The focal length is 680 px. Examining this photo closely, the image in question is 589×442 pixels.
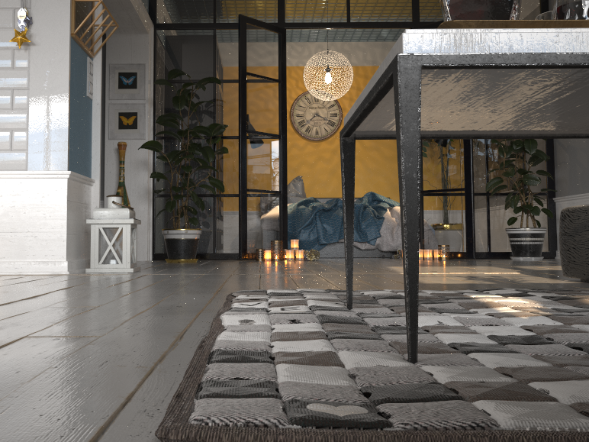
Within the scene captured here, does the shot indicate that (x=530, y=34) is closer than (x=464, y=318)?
Yes

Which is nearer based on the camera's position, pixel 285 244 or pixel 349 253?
pixel 349 253

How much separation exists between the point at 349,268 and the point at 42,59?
9.44 feet

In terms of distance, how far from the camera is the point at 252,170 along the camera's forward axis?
20.8ft

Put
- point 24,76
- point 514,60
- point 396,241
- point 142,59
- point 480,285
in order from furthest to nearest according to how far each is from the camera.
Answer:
1. point 396,241
2. point 142,59
3. point 24,76
4. point 480,285
5. point 514,60

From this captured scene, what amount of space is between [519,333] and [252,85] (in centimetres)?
535

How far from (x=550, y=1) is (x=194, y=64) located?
3.63m

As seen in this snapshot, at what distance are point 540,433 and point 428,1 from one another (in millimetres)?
6729

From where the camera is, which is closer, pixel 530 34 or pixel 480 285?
pixel 530 34

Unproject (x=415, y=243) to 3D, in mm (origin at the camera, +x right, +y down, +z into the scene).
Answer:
(176, 32, 999)

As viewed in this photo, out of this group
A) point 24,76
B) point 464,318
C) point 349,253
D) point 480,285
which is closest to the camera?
point 464,318

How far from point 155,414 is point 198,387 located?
3.2 inches

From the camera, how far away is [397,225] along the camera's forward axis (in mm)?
7205

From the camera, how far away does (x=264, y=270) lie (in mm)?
4281

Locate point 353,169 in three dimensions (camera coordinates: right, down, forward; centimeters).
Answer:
(15, -13, 169)

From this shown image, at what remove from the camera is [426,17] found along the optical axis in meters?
6.82

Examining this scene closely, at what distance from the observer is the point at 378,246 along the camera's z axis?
23.4 feet

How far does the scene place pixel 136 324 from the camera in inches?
60.1

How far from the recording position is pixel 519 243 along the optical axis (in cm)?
630

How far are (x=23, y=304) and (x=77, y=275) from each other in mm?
1771

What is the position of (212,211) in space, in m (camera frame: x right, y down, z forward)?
(-0.81, -0.10, 6.66)

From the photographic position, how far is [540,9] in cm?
688

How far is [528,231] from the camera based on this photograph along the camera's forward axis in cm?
624
